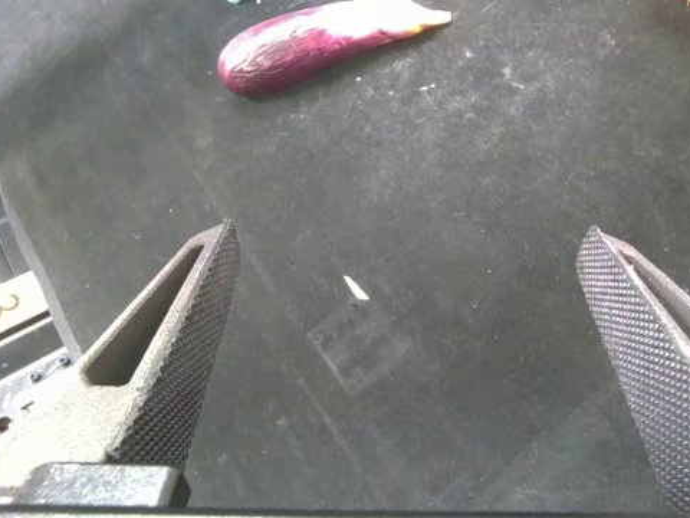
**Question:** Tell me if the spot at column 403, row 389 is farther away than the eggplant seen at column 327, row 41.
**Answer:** No.

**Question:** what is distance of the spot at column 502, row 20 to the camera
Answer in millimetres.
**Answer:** About 317 millimetres.

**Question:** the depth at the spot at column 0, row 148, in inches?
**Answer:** About 19 inches.

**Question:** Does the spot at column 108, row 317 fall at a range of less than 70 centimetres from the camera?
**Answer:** Yes.

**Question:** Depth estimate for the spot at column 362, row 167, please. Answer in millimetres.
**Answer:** About 321 millimetres.

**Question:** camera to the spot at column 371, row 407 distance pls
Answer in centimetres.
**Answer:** About 27 centimetres.

